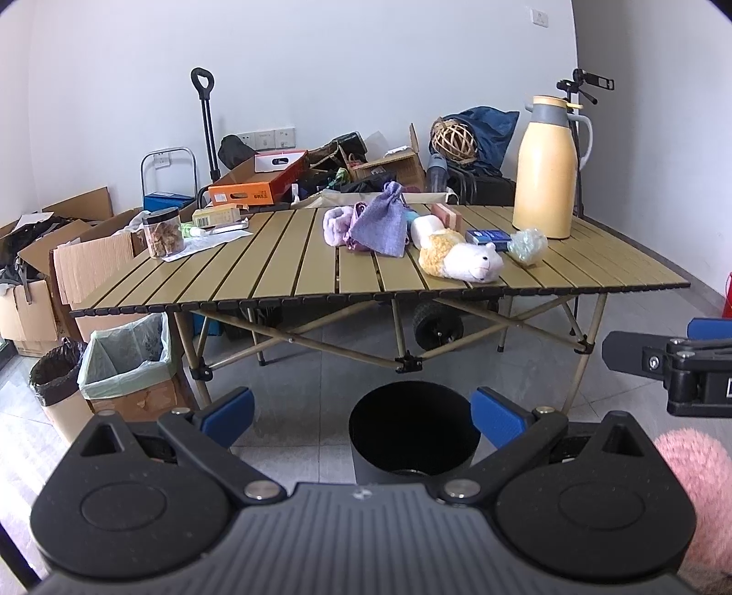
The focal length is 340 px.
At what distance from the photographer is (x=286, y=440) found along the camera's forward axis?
0.830 meters

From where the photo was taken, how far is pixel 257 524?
0.048 m

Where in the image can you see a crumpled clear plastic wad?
(527, 245)

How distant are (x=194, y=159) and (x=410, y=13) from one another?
1.161 metres

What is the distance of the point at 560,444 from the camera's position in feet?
0.271

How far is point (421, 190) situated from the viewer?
105.6cm

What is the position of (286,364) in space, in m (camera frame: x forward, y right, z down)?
(1.114, -0.262, 0.196)

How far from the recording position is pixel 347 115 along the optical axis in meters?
1.291

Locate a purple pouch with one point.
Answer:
(382, 224)

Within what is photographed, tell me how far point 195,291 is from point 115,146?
141.4cm

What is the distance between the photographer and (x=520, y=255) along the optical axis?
1.649 feet

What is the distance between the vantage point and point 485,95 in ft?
4.141

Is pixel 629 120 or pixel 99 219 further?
pixel 629 120

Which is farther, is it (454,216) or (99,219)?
(99,219)

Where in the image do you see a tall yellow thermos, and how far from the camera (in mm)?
(547, 167), 598 mm

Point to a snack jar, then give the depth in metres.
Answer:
[163, 232], 0.617 metres

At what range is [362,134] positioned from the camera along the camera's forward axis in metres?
1.331

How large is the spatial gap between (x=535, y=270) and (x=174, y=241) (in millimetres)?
703

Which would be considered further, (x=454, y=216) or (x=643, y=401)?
(x=643, y=401)

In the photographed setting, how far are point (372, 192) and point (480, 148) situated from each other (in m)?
0.583

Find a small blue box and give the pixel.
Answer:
(487, 237)

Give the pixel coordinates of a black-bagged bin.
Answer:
(55, 380)

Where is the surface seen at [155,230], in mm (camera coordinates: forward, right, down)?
(606, -437, -157)
